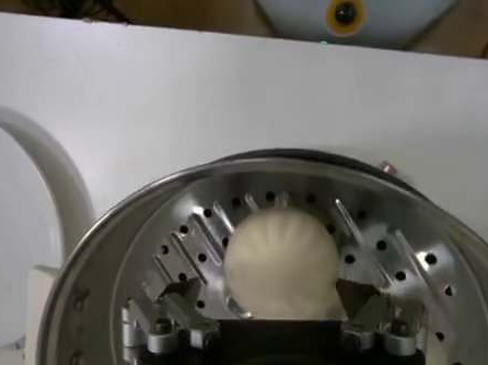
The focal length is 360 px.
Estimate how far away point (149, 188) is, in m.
0.188
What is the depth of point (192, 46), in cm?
39.2
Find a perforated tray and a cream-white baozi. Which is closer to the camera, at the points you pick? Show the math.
Perforated tray: pixel (413, 272), depth ≈ 24.3 cm
Cream-white baozi: pixel (281, 261), depth ≈ 21.9 cm
Comparison: 21.9 < 24.3
Answer: cream-white baozi
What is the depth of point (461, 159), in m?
0.360
